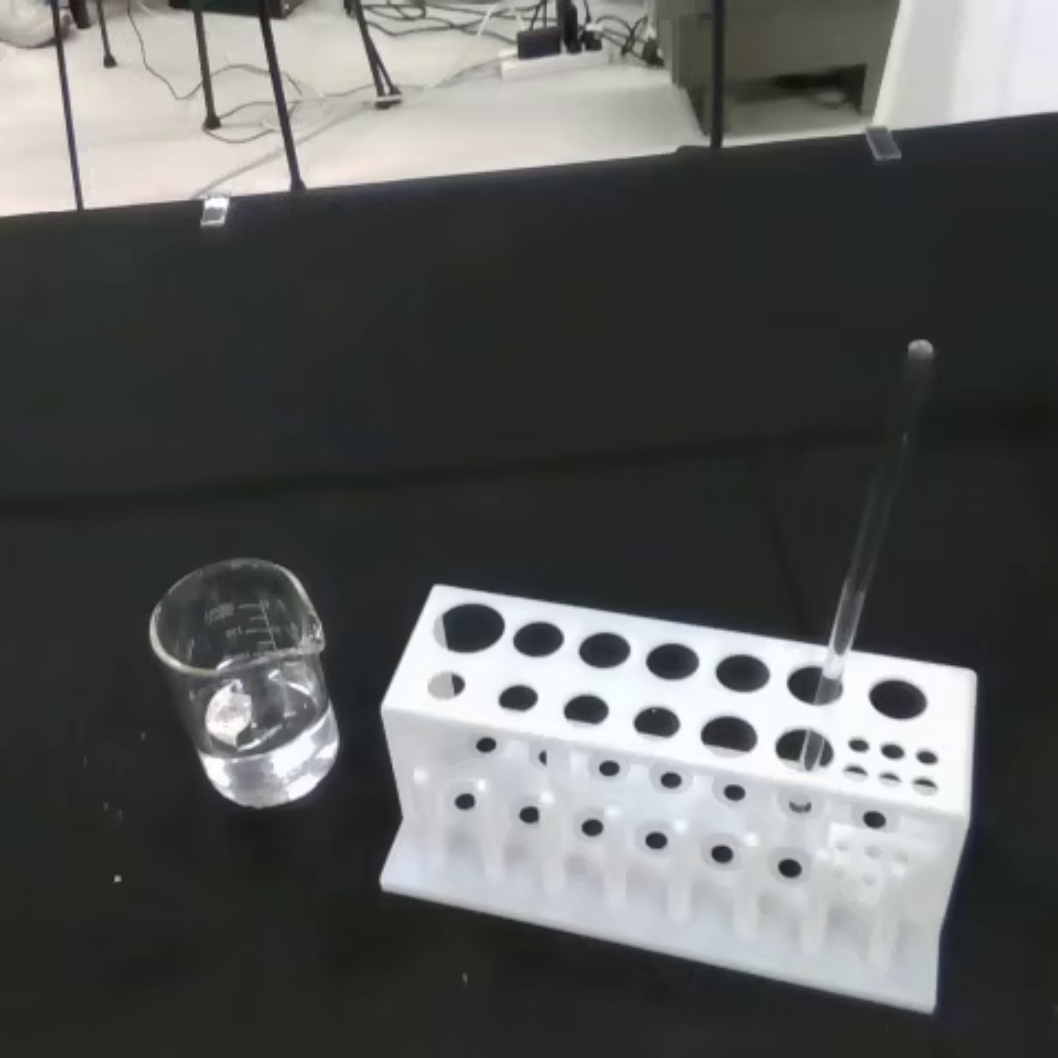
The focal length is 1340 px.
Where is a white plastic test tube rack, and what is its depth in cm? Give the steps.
Position in the image: (605, 781)
Opposite edges: (389, 736), (961, 843)
Size in the image = √((961 − 389)² + (843 − 736)²) = 582 px
Actual size ≈ 22.6 cm
Distance = focal length × actual size / size in the image = 1340 × 22.6 / 582 = 52.0 cm
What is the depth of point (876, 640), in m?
0.666
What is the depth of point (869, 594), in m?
0.687
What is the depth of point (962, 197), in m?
0.952
